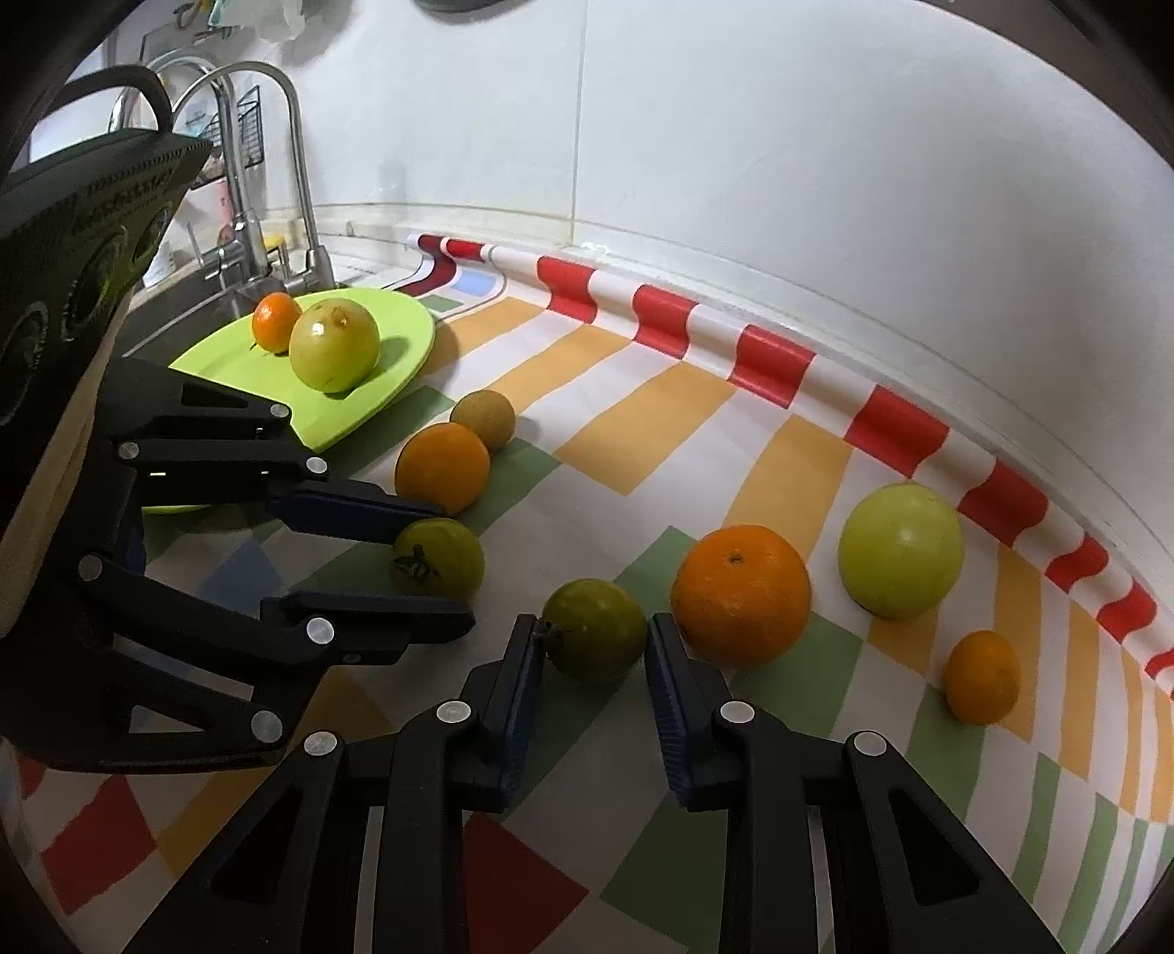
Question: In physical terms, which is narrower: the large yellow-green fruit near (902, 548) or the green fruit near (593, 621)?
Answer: the green fruit

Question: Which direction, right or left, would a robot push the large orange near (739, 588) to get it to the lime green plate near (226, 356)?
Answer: left

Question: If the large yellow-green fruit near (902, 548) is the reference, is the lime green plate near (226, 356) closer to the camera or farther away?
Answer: farther

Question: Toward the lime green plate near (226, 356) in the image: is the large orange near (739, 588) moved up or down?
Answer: up

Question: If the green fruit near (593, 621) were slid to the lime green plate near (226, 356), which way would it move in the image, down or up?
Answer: up

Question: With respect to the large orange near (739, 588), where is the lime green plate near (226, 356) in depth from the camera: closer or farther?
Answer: farther

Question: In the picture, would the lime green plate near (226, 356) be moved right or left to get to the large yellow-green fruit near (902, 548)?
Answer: right

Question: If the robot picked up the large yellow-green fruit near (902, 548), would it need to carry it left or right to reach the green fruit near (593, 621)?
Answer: left

